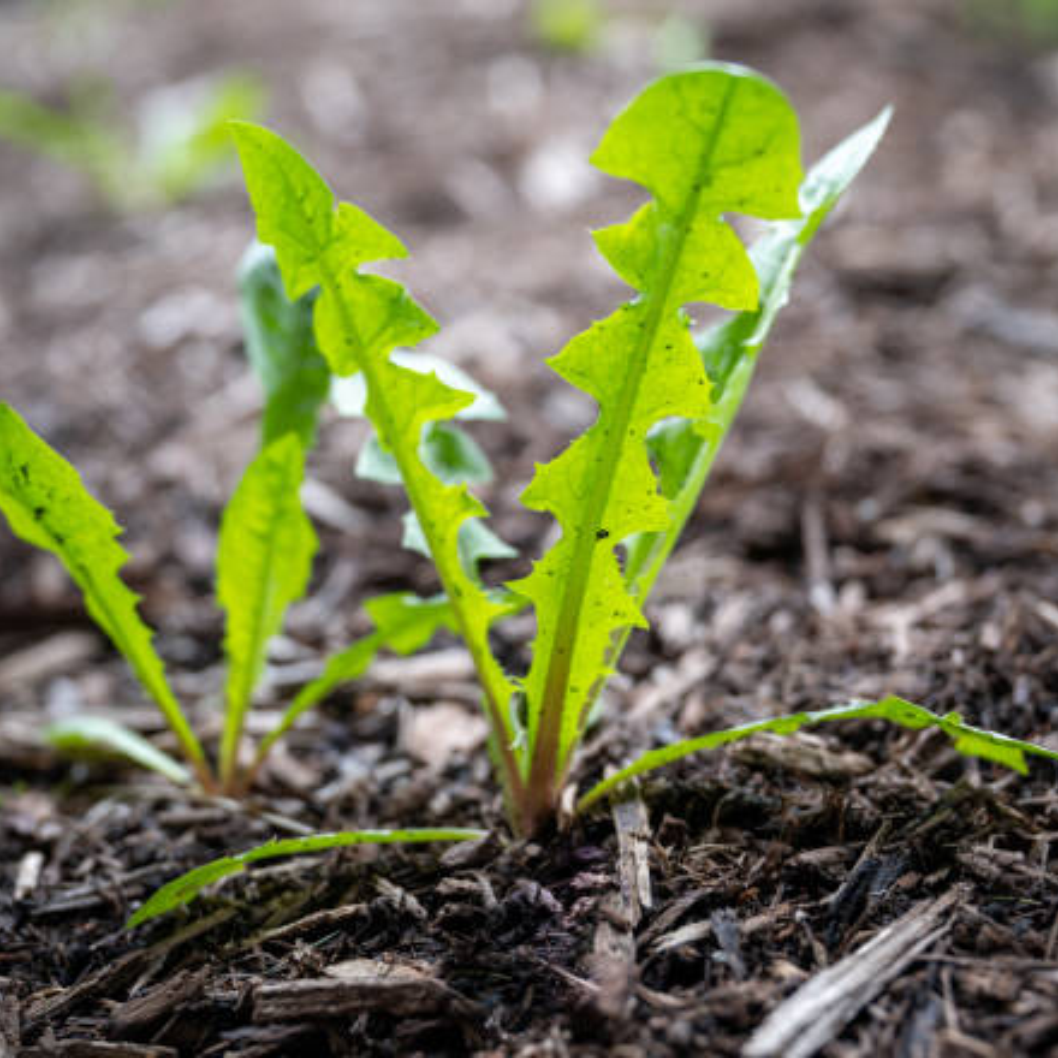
Q1. Judging by the image, how wide do you think the wood shard at pixel <357, 994> is?
A1. 0.7 cm

Q2. What's the end-to-end length of the leaf midrib at pixel <607, 482>?
A2. 10.6 cm

Q3. How far does the wood shard at pixel <357, 994> extend at its longest?
A3. 2.8 cm

